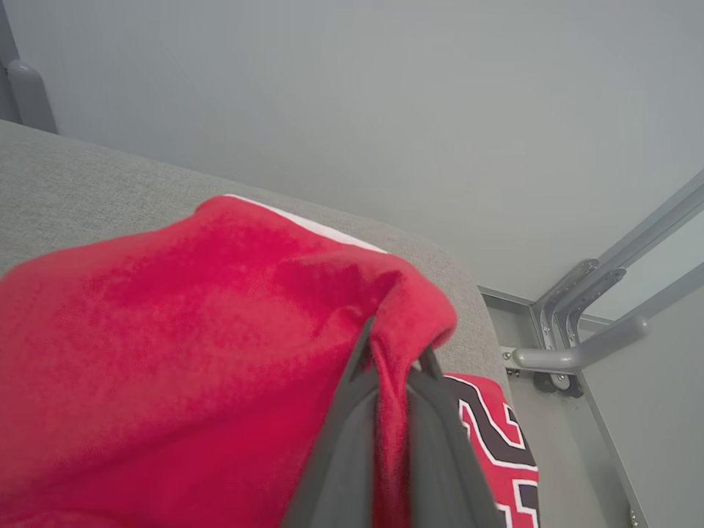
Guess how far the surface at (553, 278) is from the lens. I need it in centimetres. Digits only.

66.2

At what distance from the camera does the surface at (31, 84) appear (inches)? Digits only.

20.9

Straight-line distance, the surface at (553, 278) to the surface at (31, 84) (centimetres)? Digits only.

87.2

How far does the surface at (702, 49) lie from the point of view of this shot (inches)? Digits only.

15.0

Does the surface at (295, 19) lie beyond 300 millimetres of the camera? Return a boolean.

True

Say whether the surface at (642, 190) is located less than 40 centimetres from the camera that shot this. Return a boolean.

False

